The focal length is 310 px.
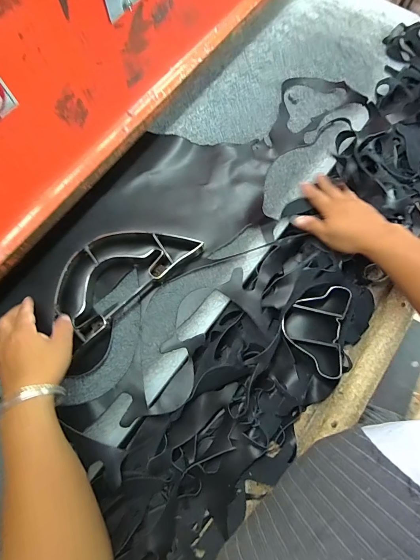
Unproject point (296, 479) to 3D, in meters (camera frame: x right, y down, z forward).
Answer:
(0.077, 0.178, 0.277)

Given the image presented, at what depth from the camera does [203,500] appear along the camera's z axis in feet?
1.33

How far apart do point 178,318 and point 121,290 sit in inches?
3.91

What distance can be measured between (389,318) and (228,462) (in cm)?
30.7

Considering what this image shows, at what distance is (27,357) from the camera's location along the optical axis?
357 millimetres

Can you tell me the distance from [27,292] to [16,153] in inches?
7.98

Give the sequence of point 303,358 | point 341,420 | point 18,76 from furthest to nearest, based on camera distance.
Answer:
1. point 303,358
2. point 341,420
3. point 18,76

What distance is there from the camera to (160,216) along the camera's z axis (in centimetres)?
51.3

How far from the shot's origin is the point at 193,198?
52.5cm

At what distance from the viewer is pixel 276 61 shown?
617mm

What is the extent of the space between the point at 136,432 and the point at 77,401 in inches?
3.60

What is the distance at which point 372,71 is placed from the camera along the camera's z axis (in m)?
0.62

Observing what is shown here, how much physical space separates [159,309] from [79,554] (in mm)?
280

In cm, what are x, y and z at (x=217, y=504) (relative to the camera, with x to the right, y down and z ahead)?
(1.0, 29.2, 40.3)

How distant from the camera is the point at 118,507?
0.40 m

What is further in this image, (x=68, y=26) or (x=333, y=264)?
(x=333, y=264)

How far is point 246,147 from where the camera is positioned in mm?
557

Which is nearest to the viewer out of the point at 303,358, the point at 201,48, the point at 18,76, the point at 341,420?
the point at 18,76

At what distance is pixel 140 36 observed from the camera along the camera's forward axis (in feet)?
1.39

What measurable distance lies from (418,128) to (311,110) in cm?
19.1

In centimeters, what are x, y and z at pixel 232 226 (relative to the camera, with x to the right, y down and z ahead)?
(3.8, -8.8, 51.3)

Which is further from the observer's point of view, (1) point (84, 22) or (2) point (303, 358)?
(2) point (303, 358)
